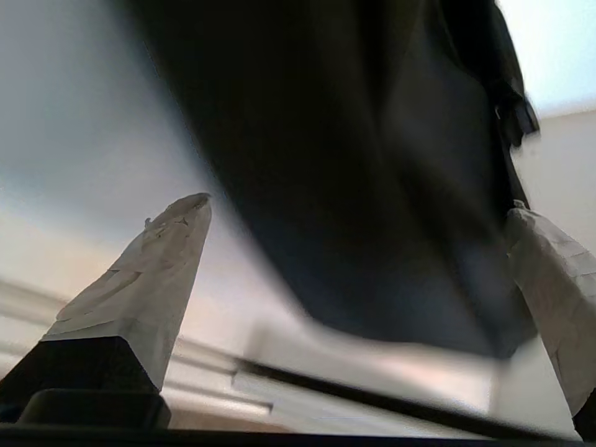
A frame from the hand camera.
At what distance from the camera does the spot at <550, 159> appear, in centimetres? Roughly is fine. approximately 62 centimetres
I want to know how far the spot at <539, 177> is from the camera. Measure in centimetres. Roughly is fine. approximately 62 centimetres
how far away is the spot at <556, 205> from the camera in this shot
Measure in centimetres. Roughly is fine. approximately 58 centimetres
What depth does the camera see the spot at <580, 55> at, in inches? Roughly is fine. approximately 21 inches
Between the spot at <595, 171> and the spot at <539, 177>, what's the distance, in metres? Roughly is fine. approximately 0.07 metres
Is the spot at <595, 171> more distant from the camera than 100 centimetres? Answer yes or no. no
